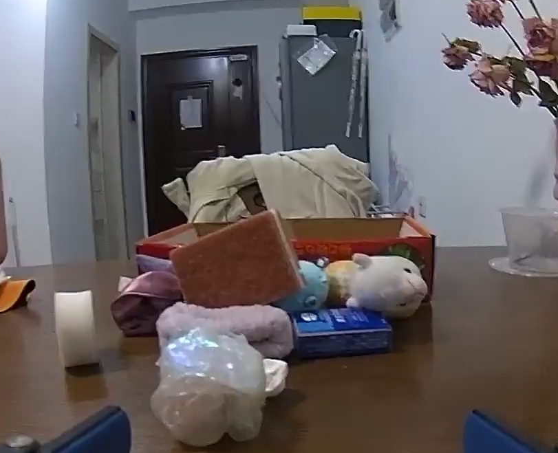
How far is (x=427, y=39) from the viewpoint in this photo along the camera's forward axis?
6.269ft

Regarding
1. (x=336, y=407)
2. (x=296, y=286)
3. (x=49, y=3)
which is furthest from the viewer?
(x=49, y=3)

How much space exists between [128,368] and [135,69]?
495.7 cm

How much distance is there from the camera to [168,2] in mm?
4604

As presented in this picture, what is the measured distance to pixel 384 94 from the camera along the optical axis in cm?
277.4

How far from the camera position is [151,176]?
506.8 centimetres

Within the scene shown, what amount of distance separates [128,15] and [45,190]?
8.340 ft

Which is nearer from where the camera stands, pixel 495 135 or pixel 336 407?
pixel 336 407

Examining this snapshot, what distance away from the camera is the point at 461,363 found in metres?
0.359

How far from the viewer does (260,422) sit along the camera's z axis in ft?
0.860

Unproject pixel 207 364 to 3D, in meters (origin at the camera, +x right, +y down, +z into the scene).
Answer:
(-0.038, 0.072, 0.259)

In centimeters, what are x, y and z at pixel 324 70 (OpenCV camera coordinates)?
(29.0, -103.8, 327.0)

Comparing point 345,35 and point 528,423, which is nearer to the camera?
point 528,423

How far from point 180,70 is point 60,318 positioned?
4.946m

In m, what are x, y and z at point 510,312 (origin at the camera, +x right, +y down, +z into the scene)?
(0.239, 0.084, 0.484)

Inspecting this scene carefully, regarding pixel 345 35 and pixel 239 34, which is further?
pixel 239 34

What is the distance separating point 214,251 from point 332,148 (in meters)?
1.051

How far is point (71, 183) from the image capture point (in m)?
3.273

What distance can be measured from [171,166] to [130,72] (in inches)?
40.98

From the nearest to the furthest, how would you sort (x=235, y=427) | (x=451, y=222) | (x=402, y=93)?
(x=235, y=427) < (x=451, y=222) < (x=402, y=93)

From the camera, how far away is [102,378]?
360 mm

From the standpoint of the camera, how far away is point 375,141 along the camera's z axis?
3.150 m

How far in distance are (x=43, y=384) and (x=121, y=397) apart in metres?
0.076
